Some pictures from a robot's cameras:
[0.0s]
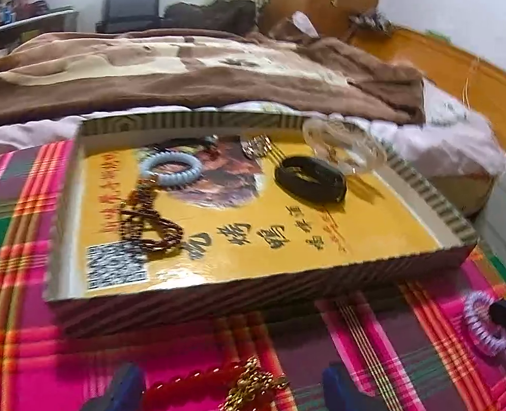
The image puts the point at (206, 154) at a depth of 312 mm.
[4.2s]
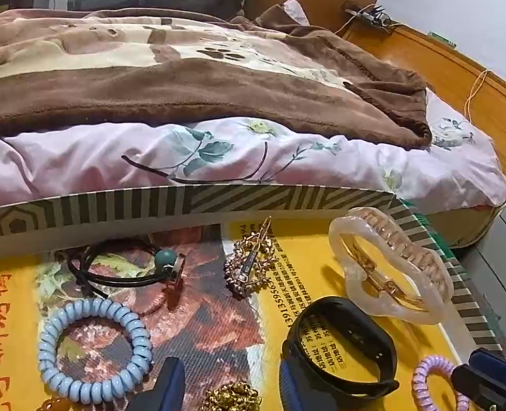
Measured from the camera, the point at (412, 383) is 153 mm away.
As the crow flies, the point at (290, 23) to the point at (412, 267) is 1803 mm.
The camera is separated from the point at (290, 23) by 1596 mm.
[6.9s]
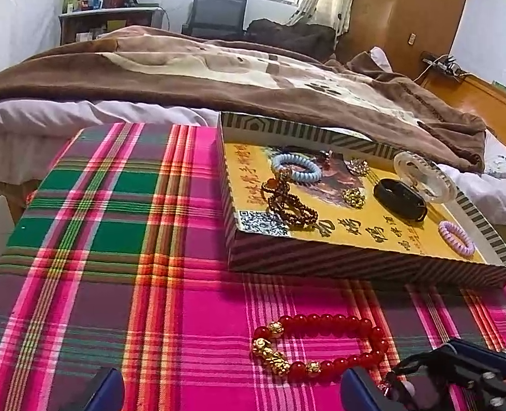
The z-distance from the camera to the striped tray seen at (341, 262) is 211 mm.
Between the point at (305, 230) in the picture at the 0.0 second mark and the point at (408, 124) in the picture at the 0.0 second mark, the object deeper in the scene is the point at (408, 124) in the picture at the 0.0 second mark.
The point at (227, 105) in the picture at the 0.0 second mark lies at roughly 621 mm from the camera.
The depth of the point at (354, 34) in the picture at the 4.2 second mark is 1776 mm.
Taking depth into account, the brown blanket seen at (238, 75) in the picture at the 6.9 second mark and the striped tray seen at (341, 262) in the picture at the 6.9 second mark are 851 mm apart.
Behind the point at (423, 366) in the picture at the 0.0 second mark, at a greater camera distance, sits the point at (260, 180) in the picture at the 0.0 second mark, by 124 mm.
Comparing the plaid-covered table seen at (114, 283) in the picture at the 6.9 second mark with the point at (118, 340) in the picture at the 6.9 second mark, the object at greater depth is the plaid-covered table seen at (114, 283) in the picture at the 6.9 second mark.
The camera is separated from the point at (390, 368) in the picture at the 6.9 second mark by 169 mm.
